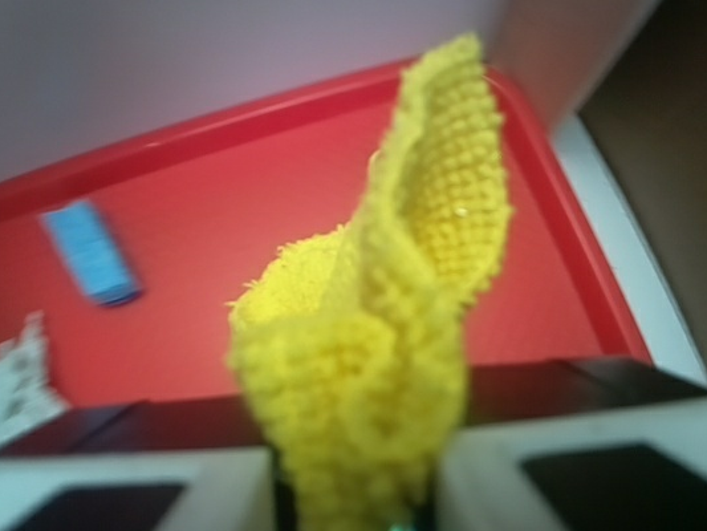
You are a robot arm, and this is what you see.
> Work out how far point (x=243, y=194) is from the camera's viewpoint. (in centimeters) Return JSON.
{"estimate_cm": 27.1}
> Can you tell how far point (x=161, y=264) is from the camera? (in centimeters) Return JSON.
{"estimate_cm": 26.0}
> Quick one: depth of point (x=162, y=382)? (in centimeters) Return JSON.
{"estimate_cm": 24.4}
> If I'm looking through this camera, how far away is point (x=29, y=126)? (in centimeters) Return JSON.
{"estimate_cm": 23.9}
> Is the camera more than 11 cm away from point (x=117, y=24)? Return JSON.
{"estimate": true}
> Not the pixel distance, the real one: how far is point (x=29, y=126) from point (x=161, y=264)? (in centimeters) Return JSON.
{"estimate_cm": 10.8}
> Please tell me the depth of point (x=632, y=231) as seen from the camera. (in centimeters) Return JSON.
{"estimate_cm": 26.6}
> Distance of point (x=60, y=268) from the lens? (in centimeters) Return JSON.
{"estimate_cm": 26.2}
